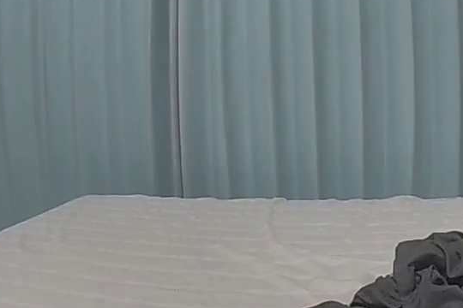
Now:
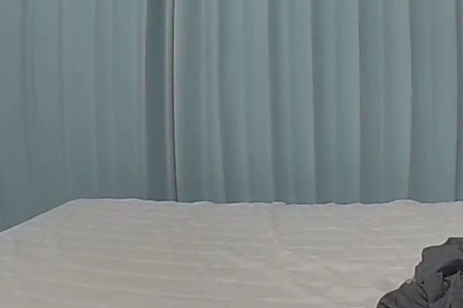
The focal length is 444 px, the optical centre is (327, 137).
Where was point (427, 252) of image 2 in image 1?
[401, 247]
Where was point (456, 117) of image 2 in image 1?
[459, 113]
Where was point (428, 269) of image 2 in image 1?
[401, 264]
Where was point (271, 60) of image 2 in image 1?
[274, 58]
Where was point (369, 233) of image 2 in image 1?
[363, 228]
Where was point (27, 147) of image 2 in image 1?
[39, 146]
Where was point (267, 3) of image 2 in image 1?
[270, 2]
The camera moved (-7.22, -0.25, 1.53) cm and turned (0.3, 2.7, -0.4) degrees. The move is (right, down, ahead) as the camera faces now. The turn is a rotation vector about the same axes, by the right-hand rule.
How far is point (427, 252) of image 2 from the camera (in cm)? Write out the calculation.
In image 1: (401, 247)
Lens distortion: small
With the camera's turn undone = (401, 247) rotated by (-0.3, -2.7, 0.4) degrees = (379, 249)
Disparity in x = 379 - 427 = -48 px
Pixels from centre = 379 - 327 = 52 px
Depth = (focal length * move right - pixels from centre * move ahead) / disparity = (444 * (-7.22) - 52 * 1.53) / (-48) = (-3205.68 - 79.56) / (-48) = -3285.24 / (-48) = 68.4 cm
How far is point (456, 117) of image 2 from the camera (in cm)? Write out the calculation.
In image 1: (459, 113)
Lens distortion: small
With the camera's turn undone = (459, 113) rotated by (-0.3, -2.7, 0.4) degrees = (437, 116)
Disparity in x = 437 - 456 = -19 px
Pixels from centre = 437 - 327 = 110 px
Depth = (focal length * move right - pixels from centre * move ahead) / disparity = (444 * (-7.22) - 110 * 1.53) / (-19) = (-3205.68 - 168.3) / (-19) = -3373.98 / (-19) = 177.6 cm
